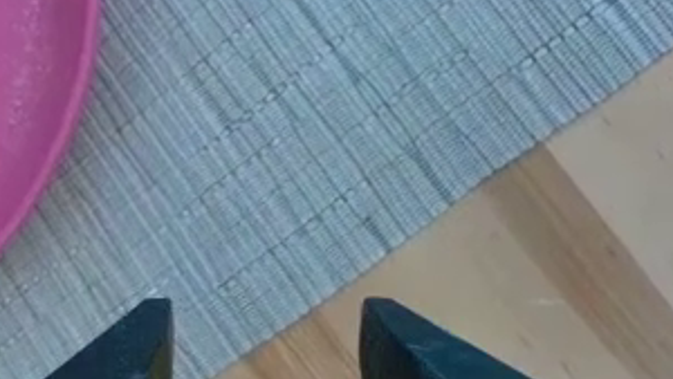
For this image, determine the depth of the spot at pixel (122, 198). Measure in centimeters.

20.7cm

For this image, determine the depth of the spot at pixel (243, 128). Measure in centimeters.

20.4cm

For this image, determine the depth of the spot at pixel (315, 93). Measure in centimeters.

20.3cm

